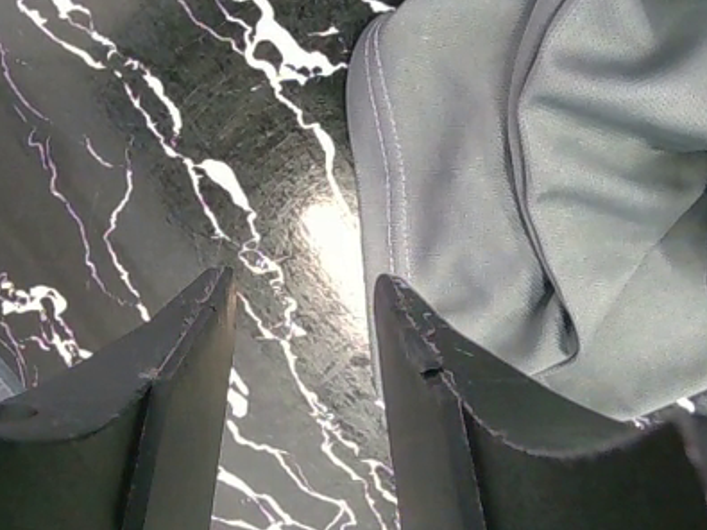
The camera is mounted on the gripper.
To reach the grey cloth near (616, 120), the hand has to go right.
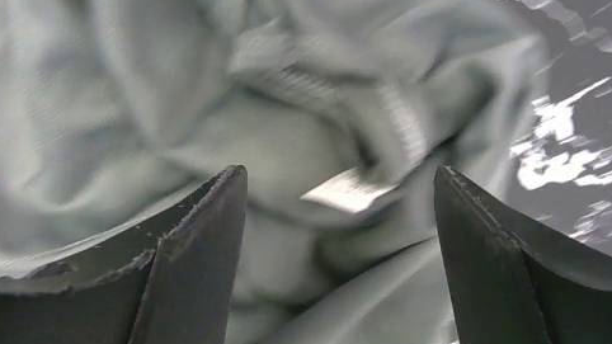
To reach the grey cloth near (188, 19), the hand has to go left.
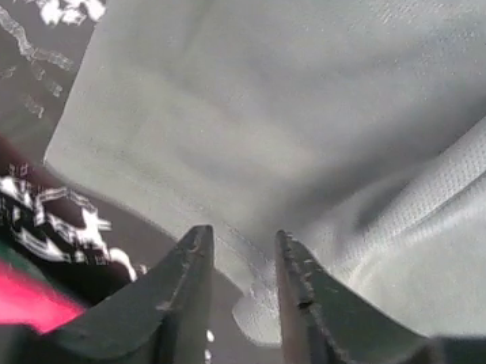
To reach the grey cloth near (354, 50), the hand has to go right.
